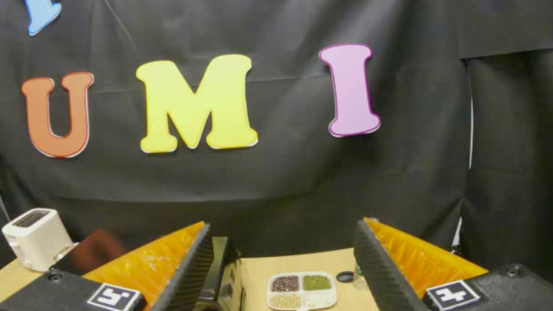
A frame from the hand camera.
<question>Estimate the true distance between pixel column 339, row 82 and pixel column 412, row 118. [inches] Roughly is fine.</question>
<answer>11</answer>
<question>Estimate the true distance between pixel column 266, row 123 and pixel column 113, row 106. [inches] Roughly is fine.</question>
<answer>18</answer>
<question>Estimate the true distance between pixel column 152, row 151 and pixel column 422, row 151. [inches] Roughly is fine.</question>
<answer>33</answer>
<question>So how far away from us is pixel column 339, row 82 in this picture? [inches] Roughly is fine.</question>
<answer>31</answer>
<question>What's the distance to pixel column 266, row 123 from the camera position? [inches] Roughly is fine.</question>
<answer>32</answer>
